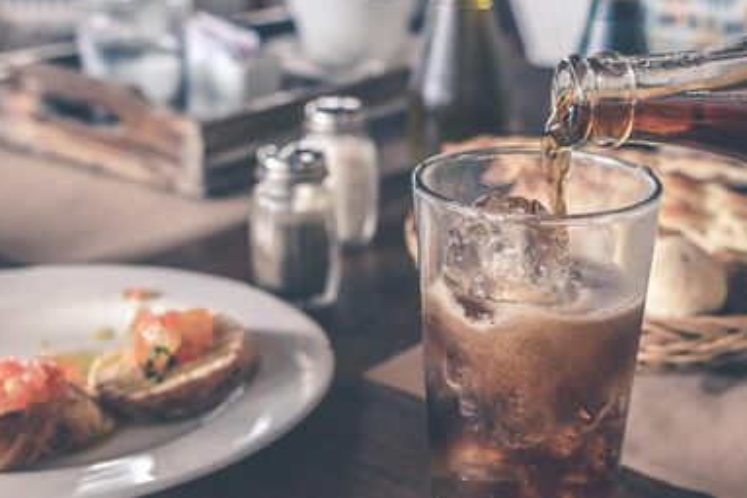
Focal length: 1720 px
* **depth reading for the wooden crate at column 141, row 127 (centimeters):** 110.1
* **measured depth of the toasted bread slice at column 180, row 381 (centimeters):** 78.9
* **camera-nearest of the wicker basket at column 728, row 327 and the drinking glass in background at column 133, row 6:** wicker basket
